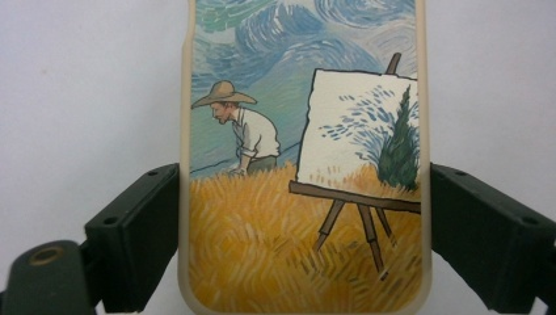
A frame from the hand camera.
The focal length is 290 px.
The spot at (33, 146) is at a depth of 149 millimetres.
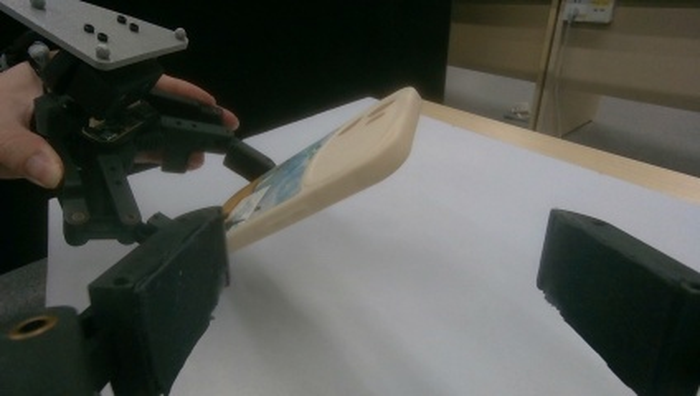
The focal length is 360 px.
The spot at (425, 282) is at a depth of 277 millimetres.
